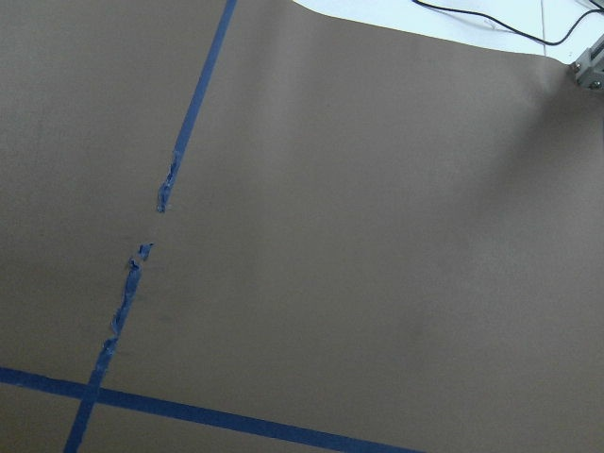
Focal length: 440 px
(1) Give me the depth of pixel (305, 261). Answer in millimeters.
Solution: Roughly 353 mm.
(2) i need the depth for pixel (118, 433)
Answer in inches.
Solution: Roughly 11.6 in.
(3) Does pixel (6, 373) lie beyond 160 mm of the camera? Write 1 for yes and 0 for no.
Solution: 1
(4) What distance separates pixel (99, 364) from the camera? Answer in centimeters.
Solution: Roughly 30.9 cm.
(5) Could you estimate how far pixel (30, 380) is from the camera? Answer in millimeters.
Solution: Roughly 301 mm.
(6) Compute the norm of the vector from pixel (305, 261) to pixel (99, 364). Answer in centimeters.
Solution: Roughly 16.7 cm.
